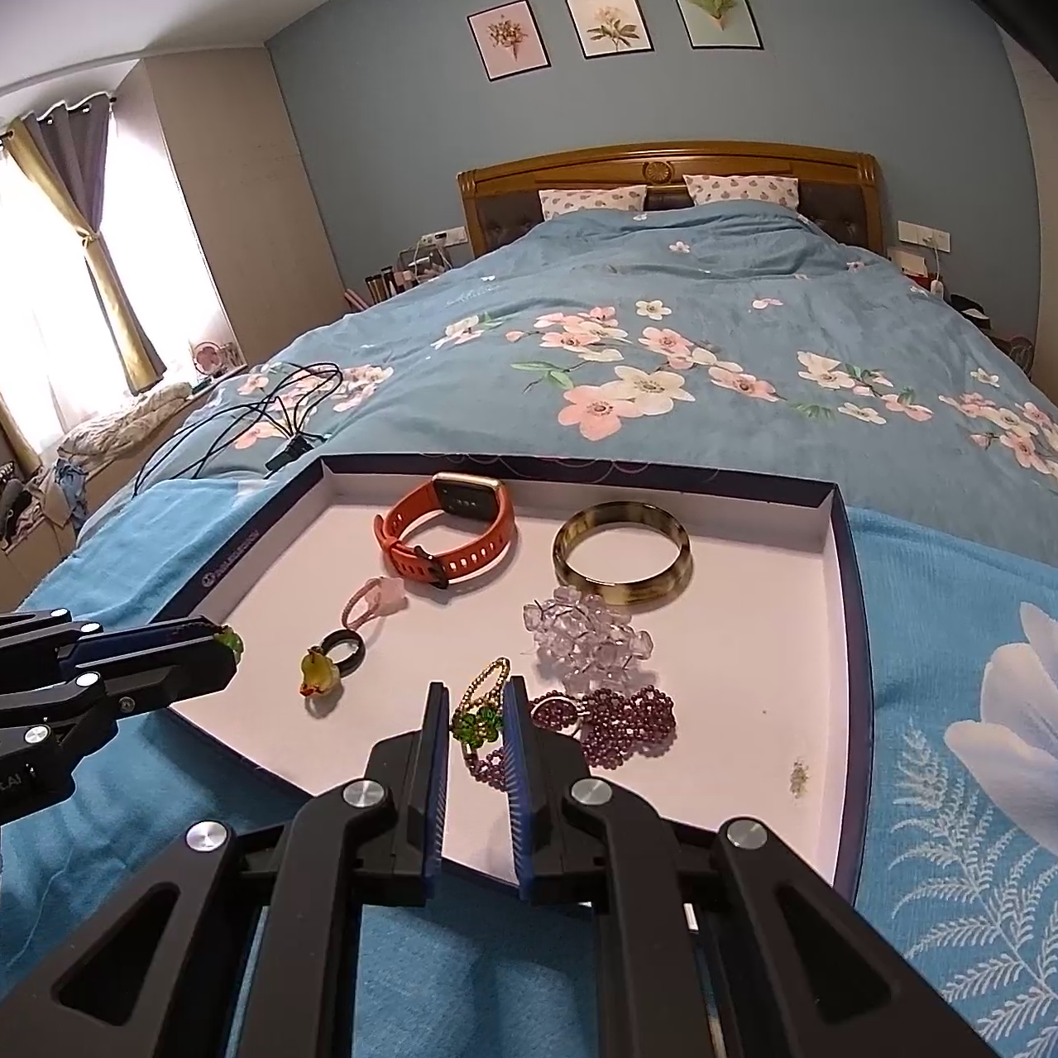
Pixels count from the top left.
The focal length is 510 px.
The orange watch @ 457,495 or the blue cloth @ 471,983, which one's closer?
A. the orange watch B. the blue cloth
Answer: B
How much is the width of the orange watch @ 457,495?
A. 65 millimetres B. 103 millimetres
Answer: A
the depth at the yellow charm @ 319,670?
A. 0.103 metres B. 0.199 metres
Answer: B
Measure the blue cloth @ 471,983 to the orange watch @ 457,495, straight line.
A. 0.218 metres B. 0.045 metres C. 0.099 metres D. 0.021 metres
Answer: A
